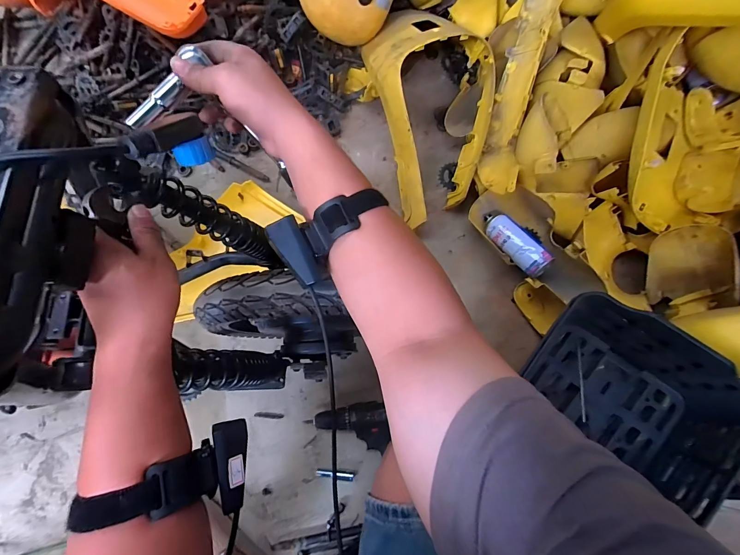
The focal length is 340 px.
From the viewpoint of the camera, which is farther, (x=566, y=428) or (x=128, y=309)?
(x=128, y=309)

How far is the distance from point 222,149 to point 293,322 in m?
0.645

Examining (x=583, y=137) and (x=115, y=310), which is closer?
(x=115, y=310)

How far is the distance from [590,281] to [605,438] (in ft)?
1.089

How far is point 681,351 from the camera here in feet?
1.881

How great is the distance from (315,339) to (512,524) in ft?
1.354

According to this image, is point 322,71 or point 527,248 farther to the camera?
point 322,71

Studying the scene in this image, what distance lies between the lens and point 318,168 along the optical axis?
31.7 cm

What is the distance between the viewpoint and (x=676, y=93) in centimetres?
77.2

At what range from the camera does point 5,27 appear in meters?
1.028

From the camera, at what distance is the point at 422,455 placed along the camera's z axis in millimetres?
237

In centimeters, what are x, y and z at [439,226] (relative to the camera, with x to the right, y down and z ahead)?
(18.1, -13.3, 87.3)

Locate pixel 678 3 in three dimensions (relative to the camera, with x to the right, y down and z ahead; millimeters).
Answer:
(584, -519, 638)

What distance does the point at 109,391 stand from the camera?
25.1 centimetres

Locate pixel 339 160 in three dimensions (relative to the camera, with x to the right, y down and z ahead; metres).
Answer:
(-0.029, -0.110, 0.318)

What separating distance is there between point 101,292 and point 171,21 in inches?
33.28

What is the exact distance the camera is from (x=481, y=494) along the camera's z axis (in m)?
0.196

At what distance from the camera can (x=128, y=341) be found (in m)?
0.265

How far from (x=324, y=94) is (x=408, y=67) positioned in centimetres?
29.7

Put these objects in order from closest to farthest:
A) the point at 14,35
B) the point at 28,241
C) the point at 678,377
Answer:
the point at 28,241 → the point at 678,377 → the point at 14,35

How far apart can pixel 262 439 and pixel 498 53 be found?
3.682ft

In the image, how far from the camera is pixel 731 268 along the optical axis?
2.300 ft

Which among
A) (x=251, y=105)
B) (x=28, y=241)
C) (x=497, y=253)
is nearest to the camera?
(x=28, y=241)
